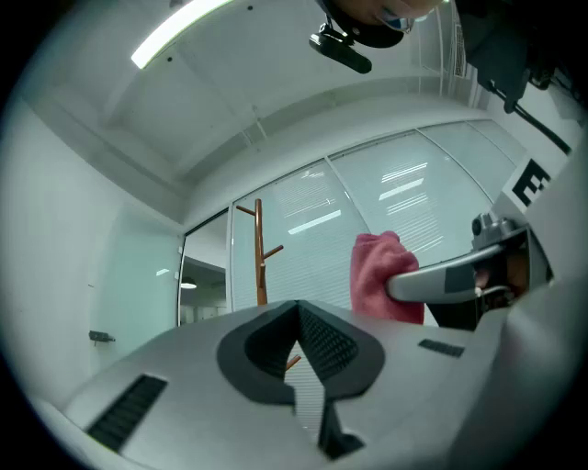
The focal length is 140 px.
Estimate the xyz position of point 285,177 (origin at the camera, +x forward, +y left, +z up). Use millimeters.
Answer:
(1146, 69, 486)

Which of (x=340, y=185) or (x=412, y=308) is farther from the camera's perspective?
(x=340, y=185)

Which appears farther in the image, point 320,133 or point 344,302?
point 320,133

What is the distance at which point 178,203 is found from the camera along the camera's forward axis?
1554 mm

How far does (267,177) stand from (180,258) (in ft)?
4.253

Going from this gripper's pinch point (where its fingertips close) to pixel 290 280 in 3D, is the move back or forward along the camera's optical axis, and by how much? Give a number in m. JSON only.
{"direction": "forward", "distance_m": 0.678}

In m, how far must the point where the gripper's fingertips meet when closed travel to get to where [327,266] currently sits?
0.670

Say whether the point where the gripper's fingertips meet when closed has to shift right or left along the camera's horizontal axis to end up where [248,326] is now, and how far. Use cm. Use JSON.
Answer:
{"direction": "left", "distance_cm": 3.3}

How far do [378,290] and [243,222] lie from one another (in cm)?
113.3

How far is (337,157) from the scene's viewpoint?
1016mm

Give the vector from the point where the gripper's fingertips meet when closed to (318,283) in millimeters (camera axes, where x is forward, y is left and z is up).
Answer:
(614, -128, -217)

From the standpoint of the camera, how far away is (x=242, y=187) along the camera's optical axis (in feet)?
4.283

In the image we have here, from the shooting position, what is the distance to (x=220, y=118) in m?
1.255

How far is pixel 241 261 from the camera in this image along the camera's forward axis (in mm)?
971

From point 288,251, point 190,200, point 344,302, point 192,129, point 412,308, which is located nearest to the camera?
point 412,308

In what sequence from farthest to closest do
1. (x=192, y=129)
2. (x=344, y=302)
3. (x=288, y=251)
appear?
1. (x=192, y=129)
2. (x=288, y=251)
3. (x=344, y=302)

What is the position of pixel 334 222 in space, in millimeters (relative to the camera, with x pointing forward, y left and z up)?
(827, -255, 68)

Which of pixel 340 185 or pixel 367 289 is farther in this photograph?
pixel 340 185

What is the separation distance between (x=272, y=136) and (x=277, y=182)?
0.919 m

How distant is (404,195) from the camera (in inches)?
28.01

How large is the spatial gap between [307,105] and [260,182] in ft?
4.061

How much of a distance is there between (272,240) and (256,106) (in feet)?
5.131

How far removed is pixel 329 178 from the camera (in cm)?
97.7

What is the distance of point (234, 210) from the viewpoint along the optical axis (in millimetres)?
1223

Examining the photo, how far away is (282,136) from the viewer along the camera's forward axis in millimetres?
1475

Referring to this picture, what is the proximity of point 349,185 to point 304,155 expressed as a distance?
576 millimetres

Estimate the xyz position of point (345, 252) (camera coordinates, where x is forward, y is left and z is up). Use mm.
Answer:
(732, -290, -106)
